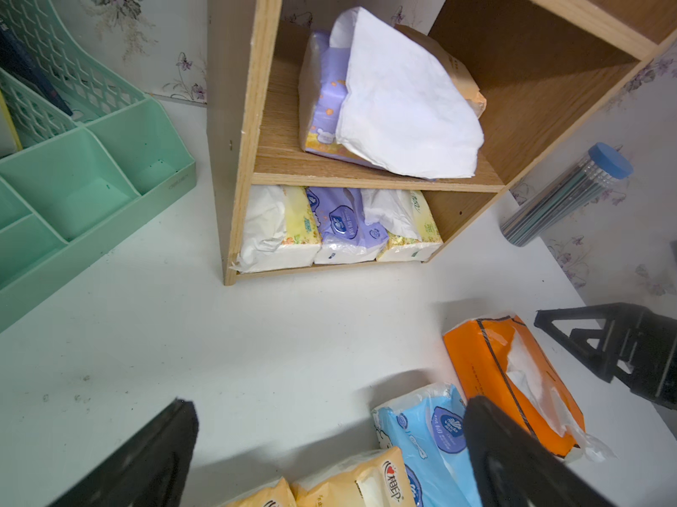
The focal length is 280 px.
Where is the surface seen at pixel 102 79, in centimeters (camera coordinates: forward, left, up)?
(34.2, 29.3, 20.2)

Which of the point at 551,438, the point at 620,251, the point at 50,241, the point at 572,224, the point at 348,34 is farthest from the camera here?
the point at 572,224

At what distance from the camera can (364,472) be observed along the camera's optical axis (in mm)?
250

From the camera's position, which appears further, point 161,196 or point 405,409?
point 161,196

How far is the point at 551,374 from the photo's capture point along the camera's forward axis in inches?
13.87

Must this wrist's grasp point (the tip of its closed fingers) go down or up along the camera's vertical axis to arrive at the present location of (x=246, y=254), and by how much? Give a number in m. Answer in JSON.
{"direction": "up", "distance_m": 0.049}

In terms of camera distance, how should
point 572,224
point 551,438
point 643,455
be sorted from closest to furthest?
point 551,438 → point 643,455 → point 572,224

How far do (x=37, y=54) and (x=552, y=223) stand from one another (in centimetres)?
85.7

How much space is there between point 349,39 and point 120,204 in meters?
0.297

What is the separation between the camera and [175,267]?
328mm

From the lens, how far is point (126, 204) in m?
0.321

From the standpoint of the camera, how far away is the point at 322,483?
24.0 cm

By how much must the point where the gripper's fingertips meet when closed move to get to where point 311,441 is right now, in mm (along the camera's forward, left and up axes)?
(196, 26, -130)

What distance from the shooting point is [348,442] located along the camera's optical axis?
0.997 ft

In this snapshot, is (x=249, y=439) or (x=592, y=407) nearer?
(x=249, y=439)

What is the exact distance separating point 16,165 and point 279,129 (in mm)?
230

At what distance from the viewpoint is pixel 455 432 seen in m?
0.312

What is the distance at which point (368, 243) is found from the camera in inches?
14.22

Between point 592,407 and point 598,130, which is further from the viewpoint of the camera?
point 598,130

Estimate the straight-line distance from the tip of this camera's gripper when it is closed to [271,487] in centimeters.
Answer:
18.8

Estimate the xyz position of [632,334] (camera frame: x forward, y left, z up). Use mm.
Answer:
(255, -258, -67)

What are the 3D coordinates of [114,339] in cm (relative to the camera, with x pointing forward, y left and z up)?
(27.3, 21.9, -7.9)

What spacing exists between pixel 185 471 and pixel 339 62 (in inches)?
9.17

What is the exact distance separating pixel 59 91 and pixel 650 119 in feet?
3.339

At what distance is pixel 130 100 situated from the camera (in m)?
0.340

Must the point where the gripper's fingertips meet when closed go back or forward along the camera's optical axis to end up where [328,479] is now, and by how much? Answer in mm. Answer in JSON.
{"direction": "forward", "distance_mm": 148}

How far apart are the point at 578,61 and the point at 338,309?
35.0cm
